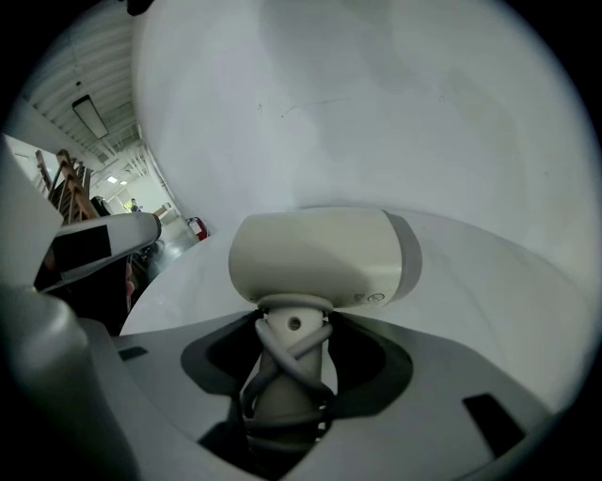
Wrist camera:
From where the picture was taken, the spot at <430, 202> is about 172 mm away.
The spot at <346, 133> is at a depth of 189 mm.
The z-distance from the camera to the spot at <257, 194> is 453 mm.
